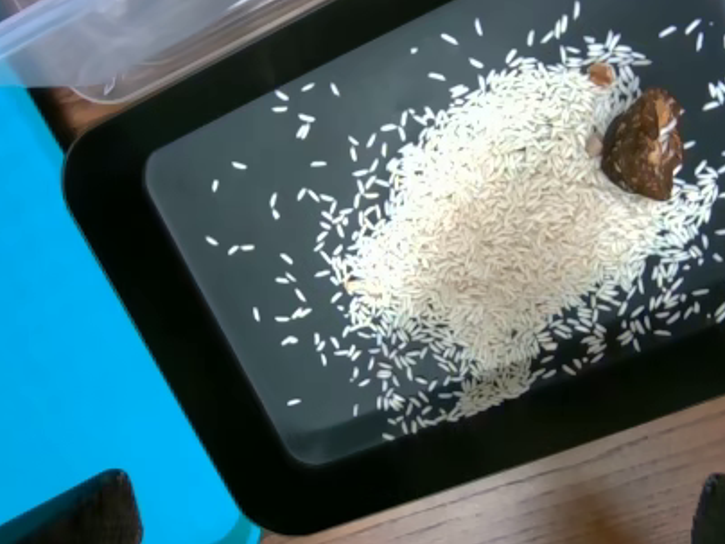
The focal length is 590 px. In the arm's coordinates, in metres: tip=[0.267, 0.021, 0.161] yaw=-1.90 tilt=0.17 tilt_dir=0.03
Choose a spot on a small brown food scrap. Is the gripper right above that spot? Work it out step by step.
Small brown food scrap: at (643, 151)
Where the gripper would land: (438, 271)
Error right in the image ≈ 0.072 m
Error up in the image ≈ 0.052 m
Image right, in the arm's axes = (cos(yaw), sin(yaw)) = (cos(-1.90), sin(-1.90)) = (-0.323, -0.946)
Image up, in the arm's axes = (-sin(yaw), cos(yaw)) = (0.946, -0.323)
Move = error right × image right + error up × image up = 0.072 × (-0.323, -0.946) + 0.052 × (0.946, -0.323) = (0.026, -0.085) m
Goal = tip + move = (0.267, 0.021) + (0.026, -0.085) = (0.293, -0.064) m
Distance to move = √(0.026² + (-0.085)²) = 0.089 m
Lined up (within 0.02 m)? 0.089 ≥ 0.02, so no
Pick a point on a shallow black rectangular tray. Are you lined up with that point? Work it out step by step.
Shallow black rectangular tray: at (300, 498)
Where the gripper would land: (438, 271)
Error right in the image ≈ -0.061 m
Error up in the image ≈ -0.106 m
Image right, in the arm's axes = (cos(yaw), sin(yaw)) = (cos(-1.90), sin(-1.90)) = (-0.323, -0.946)
Image up, in the arm's axes = (-sin(yaw), cos(yaw)) = (0.946, -0.323)
Move = error right × image right + error up × image up = -0.061 × (-0.323, -0.946) + (-0.106) × (0.946, -0.323) = (-0.081, 0.092) m
Goal = tip + move = (0.267, 0.021) + (-0.081, 0.092) = (0.186, 0.113) m
Distance to move = √((-0.081)² + 0.092²) = 0.123 m
Lined up (within 0.02 m)? 0.123 ≥ 0.02, so no
